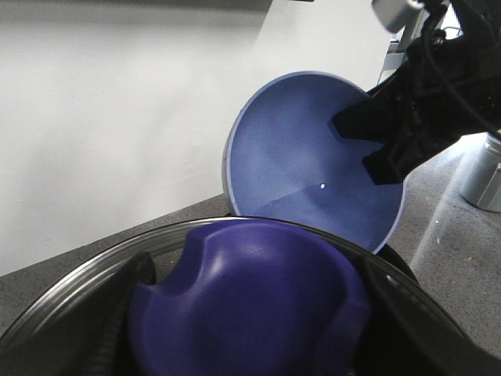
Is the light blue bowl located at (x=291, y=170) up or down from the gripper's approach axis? down
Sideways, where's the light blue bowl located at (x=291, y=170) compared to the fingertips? right by 3.7 centimeters
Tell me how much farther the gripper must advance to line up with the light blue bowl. ~20.7 centimeters
